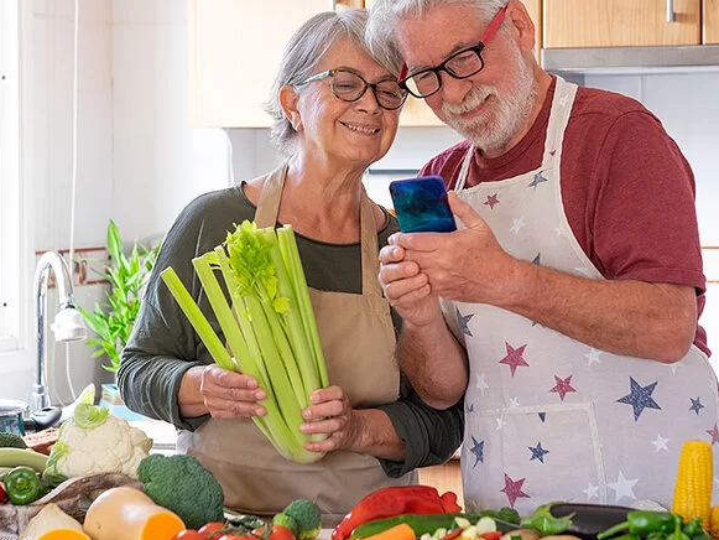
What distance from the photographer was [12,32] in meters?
3.54

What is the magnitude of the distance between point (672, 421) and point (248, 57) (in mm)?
2128

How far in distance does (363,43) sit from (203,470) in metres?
0.77

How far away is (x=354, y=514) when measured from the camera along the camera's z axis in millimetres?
1693

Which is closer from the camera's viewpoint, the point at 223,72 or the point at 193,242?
the point at 193,242

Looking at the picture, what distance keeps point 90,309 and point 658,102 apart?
1819 millimetres

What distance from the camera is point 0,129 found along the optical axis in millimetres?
3565

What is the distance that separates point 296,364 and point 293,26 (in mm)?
1844

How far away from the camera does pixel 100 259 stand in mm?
3933

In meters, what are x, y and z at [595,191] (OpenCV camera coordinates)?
(0.35, -0.12, 1.86)

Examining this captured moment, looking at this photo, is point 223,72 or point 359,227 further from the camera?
point 223,72

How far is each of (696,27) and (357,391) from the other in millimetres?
1639

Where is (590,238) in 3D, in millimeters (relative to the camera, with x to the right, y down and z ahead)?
(346, -47, 1884)

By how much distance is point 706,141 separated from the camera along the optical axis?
358 cm

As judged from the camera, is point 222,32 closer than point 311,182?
No

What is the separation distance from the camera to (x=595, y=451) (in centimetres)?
187

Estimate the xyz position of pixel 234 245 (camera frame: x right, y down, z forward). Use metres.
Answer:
(-0.19, -0.04, 1.88)

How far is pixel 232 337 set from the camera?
197cm

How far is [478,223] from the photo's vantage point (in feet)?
5.66

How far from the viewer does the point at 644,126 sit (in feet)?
6.02

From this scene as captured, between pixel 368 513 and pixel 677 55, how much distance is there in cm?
197
